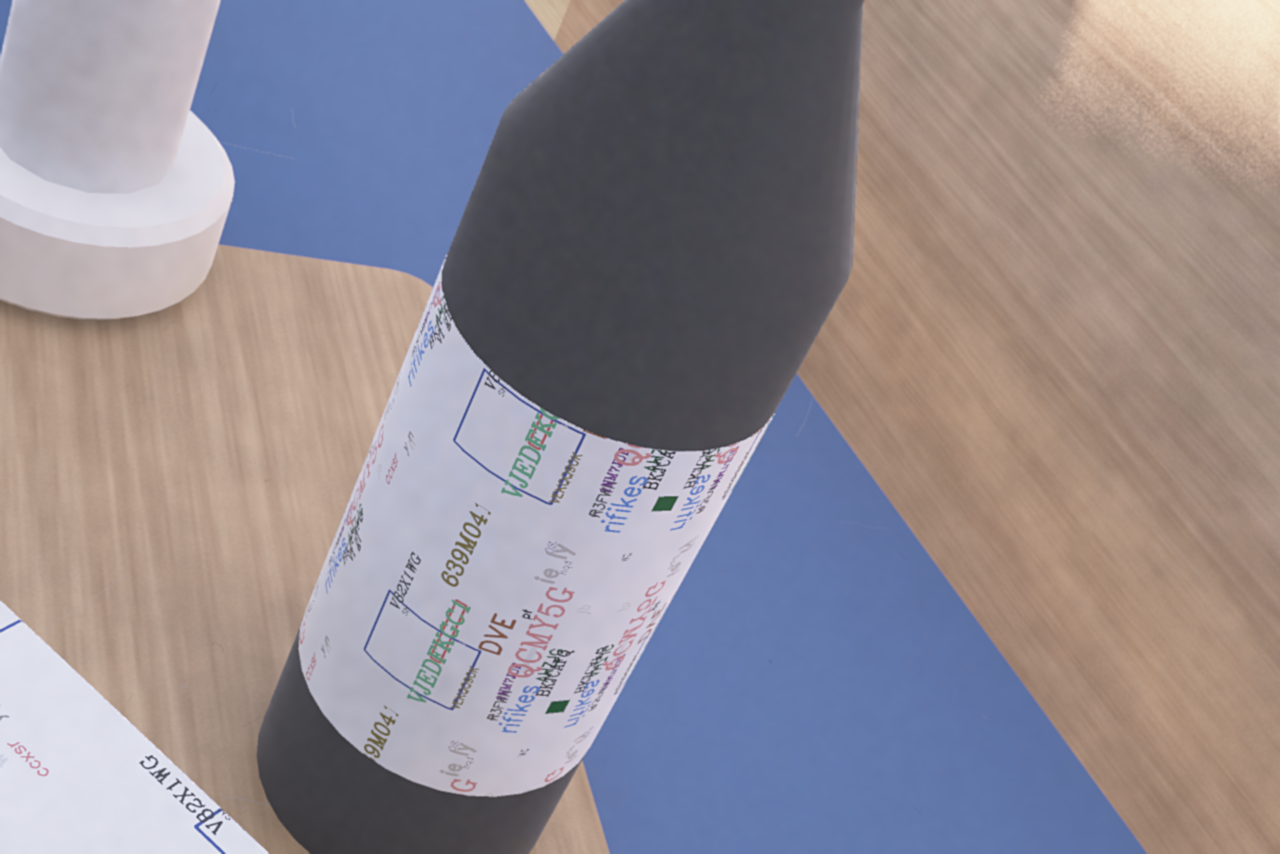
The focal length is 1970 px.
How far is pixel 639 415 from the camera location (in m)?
0.379

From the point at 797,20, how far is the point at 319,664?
0.190 m

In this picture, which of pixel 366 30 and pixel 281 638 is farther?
pixel 366 30

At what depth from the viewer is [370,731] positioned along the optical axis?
442 mm

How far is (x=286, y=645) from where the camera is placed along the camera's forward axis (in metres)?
0.517

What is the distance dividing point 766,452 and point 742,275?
307mm

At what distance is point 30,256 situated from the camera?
0.561 m

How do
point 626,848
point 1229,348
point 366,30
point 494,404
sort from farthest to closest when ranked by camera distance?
point 366,30 > point 1229,348 > point 626,848 > point 494,404

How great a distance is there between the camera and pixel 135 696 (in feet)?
1.594

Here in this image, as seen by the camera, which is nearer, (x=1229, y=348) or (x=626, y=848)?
(x=626, y=848)

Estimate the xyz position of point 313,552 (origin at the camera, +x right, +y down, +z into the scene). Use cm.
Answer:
(-9.1, 3.5, 54.7)

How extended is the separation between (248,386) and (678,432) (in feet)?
0.787

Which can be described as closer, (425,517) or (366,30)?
(425,517)

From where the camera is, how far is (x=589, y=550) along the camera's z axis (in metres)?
0.402

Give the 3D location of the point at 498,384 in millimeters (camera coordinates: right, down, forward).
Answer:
(-28, -8, 385)

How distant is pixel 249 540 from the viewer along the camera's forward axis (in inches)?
21.29

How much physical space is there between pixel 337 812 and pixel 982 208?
40.4 cm

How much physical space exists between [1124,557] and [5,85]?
413 millimetres

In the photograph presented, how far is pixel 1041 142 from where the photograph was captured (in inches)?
28.93

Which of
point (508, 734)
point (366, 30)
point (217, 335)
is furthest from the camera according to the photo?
point (366, 30)

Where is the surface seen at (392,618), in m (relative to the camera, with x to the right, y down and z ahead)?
(-0.053, 0.041, 0.425)

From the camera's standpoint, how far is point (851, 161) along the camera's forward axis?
375 mm

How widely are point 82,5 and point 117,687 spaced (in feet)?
0.611
